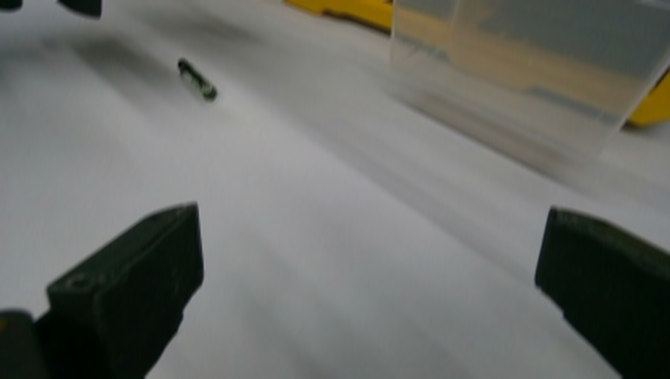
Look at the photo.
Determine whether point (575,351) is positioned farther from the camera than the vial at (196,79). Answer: no
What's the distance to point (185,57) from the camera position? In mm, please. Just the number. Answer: 276
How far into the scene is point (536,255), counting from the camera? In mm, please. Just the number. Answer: 148
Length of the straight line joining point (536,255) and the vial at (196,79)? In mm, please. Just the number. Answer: 230
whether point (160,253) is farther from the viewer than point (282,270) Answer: no
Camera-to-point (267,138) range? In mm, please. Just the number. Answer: 207
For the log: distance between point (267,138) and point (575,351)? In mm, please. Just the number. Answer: 176
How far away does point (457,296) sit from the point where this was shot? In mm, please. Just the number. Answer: 138
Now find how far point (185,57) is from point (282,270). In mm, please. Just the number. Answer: 214
